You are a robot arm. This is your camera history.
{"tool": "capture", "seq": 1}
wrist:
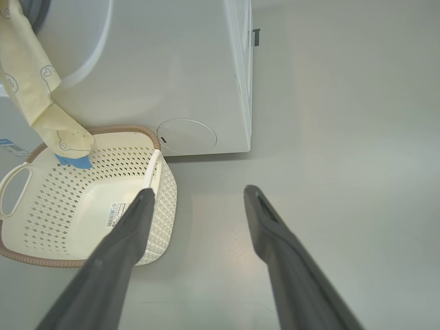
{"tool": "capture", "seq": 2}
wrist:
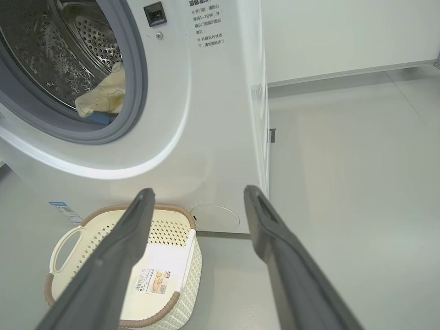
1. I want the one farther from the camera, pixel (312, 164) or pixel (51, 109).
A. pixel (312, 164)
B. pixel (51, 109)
A
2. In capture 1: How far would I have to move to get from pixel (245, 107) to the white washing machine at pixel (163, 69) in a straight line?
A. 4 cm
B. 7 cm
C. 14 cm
C
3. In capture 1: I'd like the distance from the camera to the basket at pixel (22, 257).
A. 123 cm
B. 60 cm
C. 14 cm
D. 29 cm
D
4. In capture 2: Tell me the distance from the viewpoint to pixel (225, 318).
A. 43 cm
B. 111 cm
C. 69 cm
A
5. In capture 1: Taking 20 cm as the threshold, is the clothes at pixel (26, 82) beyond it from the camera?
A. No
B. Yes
B
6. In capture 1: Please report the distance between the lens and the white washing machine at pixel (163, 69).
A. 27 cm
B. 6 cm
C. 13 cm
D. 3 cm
A
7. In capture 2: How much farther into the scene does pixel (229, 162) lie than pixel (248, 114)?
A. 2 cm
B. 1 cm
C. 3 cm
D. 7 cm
D
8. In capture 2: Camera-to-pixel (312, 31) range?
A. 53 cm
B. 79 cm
B
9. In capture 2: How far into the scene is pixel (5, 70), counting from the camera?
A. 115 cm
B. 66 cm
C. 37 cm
C
